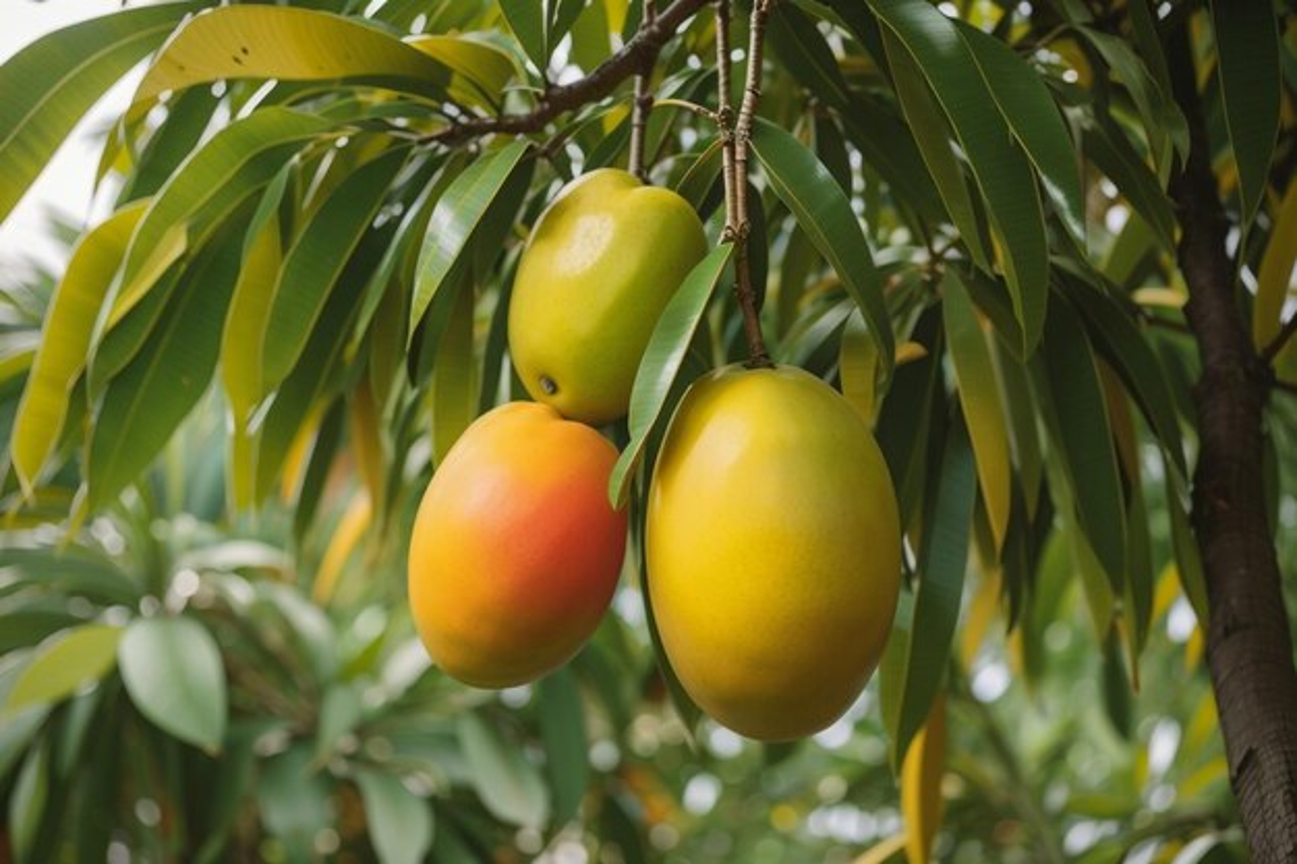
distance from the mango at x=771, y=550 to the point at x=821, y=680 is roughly 2 in
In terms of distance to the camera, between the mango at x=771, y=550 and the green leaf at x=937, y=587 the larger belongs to the green leaf.
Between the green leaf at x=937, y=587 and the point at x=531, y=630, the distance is 9 in.
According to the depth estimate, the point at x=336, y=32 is 31 in from the camera.
